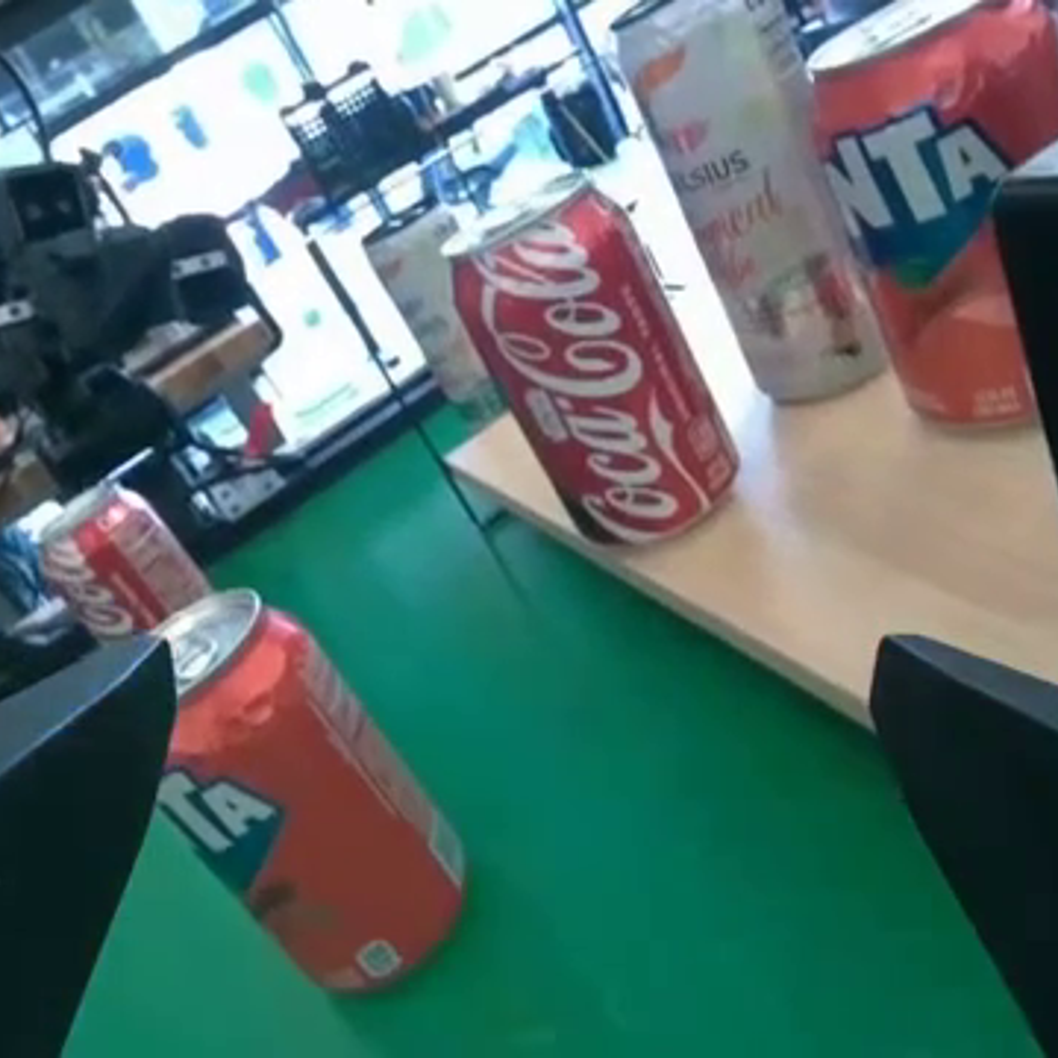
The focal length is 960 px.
Between the white can near (x=706, y=48) and the red Coca-Cola can near (x=562, y=304), the distance is 96 mm.
The real-world length of the red Coca-Cola can near (x=562, y=304) comes to approximately 122 mm.
The red Coca-Cola can near (x=562, y=304) is at a depth of 297 mm.
In reality, the red Coca-Cola can near (x=562, y=304) is 62 mm wide.
The camera sees the white can near (x=706, y=48) at a depth of 303 mm.
